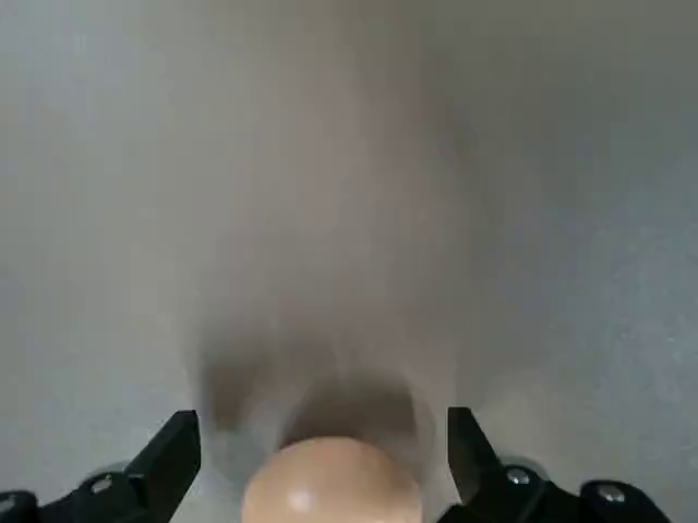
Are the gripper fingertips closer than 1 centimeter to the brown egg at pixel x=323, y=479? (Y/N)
N.
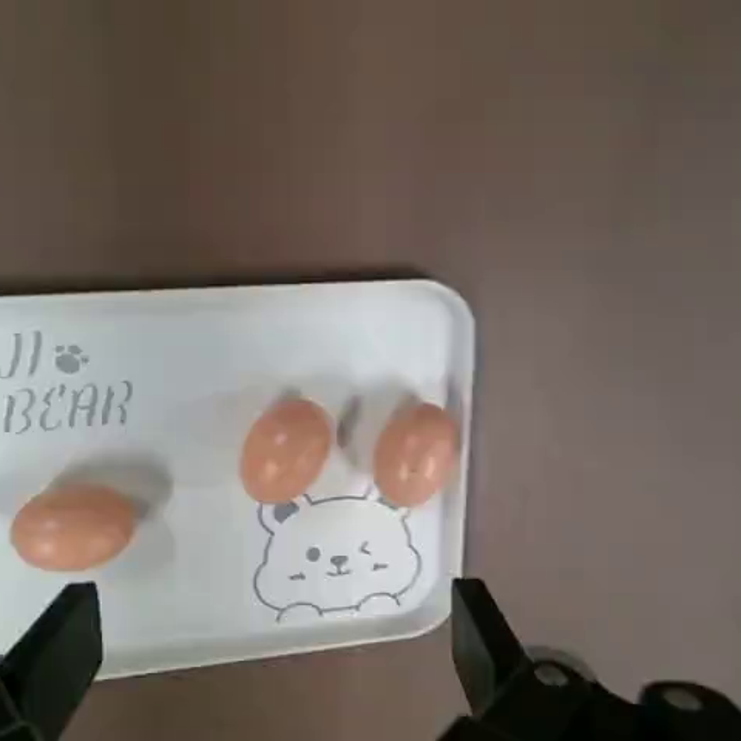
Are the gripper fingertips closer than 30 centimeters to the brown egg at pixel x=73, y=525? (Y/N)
Y.
